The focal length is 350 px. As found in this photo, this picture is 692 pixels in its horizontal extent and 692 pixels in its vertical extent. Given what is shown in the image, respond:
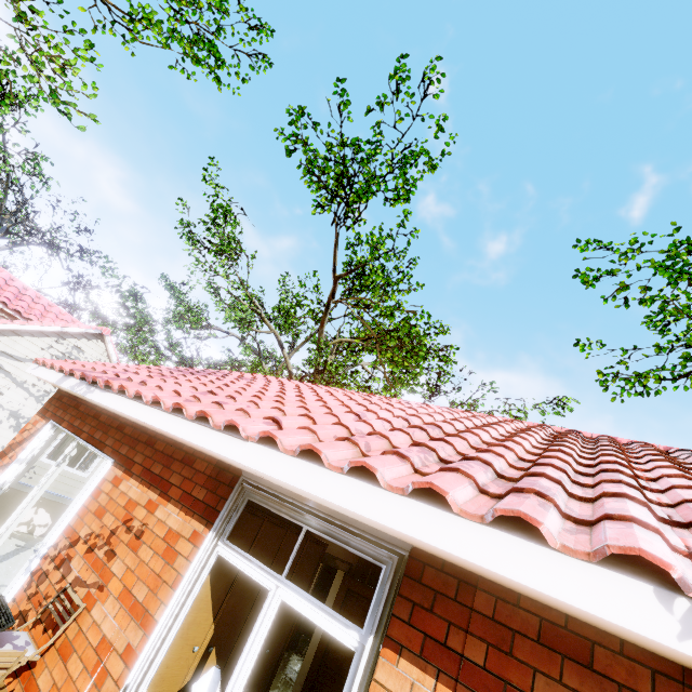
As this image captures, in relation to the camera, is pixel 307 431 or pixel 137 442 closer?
pixel 307 431

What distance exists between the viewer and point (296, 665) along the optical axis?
24.7 feet

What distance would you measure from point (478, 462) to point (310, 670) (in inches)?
207

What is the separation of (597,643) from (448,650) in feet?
2.75

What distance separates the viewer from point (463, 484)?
2.30 metres

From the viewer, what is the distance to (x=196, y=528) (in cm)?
364

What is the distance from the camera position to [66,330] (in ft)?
45.7

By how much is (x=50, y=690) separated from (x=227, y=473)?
2377mm

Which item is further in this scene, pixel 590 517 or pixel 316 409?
pixel 316 409

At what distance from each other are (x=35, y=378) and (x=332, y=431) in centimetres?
1555

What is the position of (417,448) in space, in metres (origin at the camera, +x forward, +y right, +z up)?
(3.15, 0.65, -0.93)

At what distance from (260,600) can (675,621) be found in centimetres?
406

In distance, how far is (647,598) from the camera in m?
1.52

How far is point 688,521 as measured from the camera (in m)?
2.22

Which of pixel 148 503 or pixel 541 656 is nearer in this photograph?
pixel 541 656

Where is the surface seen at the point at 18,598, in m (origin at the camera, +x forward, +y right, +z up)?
(4.16, -3.93, -3.04)

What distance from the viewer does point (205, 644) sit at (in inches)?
140

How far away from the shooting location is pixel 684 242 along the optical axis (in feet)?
20.1

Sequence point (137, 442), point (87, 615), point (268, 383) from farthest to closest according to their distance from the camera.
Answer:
point (268, 383) > point (137, 442) > point (87, 615)

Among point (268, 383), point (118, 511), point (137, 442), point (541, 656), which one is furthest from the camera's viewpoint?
point (268, 383)

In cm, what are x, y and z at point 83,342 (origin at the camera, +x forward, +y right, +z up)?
(1465, -1110, 16)

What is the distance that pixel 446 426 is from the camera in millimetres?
4844

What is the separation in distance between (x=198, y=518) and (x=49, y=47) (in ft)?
32.5
